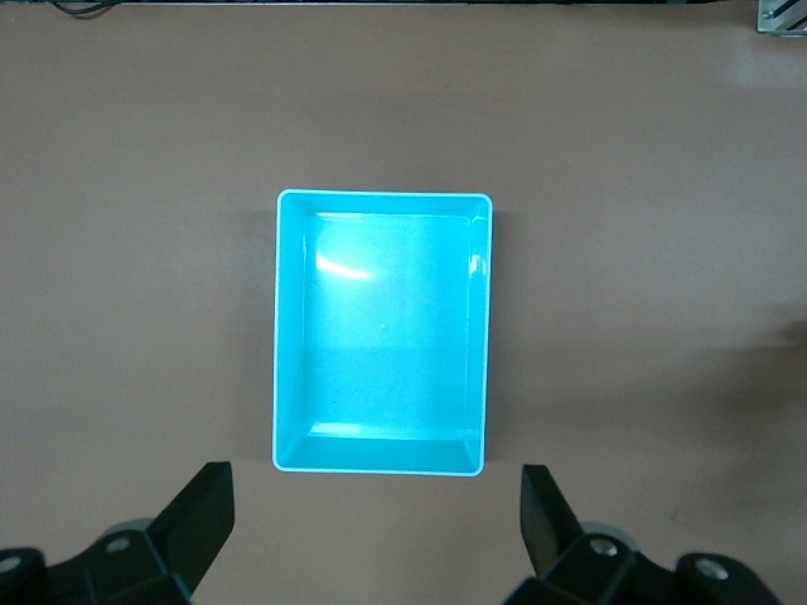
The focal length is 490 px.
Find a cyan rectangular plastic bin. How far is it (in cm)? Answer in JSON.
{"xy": [382, 295], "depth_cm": 65.1}
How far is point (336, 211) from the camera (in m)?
0.633
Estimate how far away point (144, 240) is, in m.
0.647
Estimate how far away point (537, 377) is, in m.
0.654
